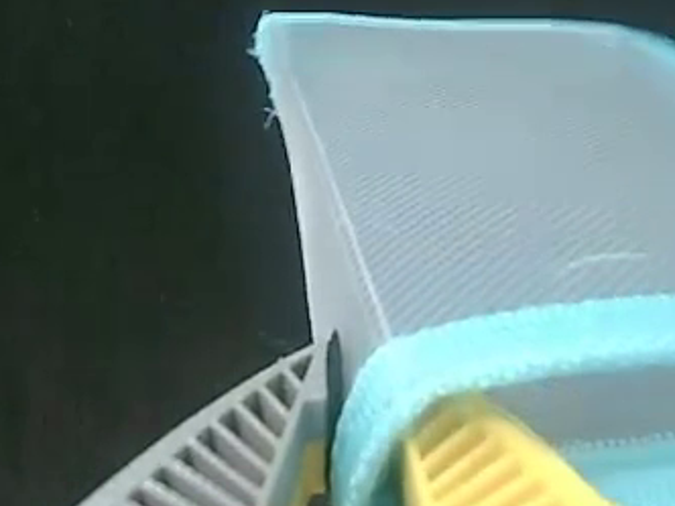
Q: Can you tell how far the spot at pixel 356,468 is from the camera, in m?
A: Close to 0.106m.
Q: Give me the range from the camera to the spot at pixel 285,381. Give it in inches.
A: Around 4.8in.
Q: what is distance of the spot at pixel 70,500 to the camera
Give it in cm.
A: Somewhere near 30.1cm.
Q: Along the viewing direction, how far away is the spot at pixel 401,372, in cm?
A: 10.4cm.
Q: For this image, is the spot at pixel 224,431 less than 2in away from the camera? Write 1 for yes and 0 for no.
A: 0
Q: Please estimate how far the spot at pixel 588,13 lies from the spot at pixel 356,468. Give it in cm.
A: I'd say 23.3cm.
